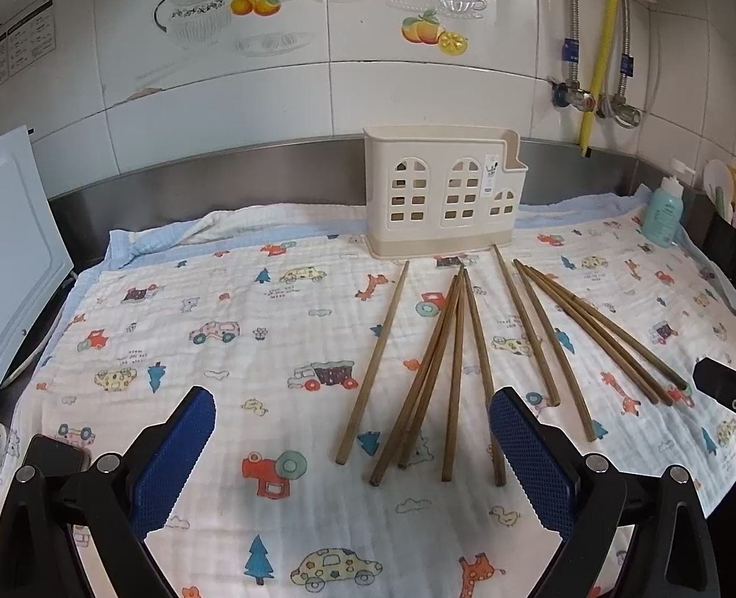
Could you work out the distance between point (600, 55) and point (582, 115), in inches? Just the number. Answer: 5.0
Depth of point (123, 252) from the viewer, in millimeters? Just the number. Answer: 403
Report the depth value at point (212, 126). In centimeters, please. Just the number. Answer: 39.2
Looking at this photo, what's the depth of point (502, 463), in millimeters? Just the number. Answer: 201
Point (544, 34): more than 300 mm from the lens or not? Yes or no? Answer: yes
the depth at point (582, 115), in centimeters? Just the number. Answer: 46.9
